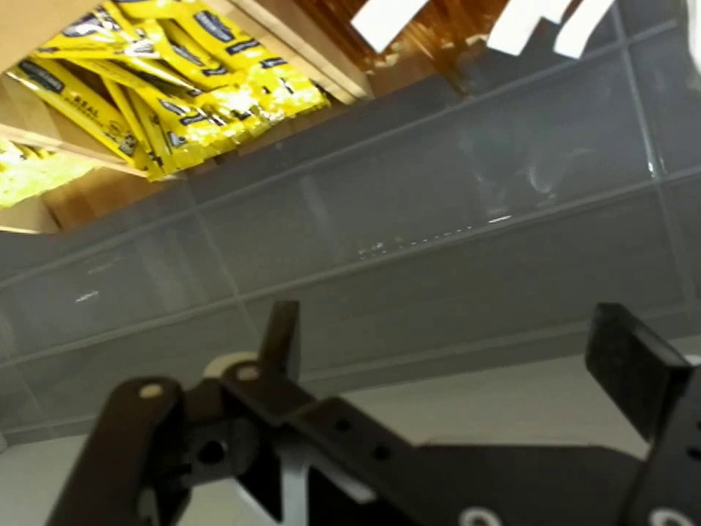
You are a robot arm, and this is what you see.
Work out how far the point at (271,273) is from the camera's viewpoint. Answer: 549 millimeters
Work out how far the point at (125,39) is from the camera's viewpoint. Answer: 267 millimeters
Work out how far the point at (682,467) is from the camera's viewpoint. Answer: 79 millimeters
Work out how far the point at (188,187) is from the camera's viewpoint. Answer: 539 millimeters
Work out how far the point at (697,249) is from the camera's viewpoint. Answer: 412 millimeters
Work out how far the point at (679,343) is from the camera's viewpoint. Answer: 437 millimeters
